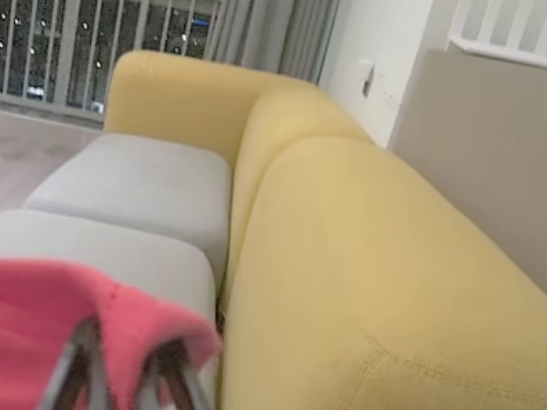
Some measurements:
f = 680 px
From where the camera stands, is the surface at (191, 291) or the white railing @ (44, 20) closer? surface at (191, 291)
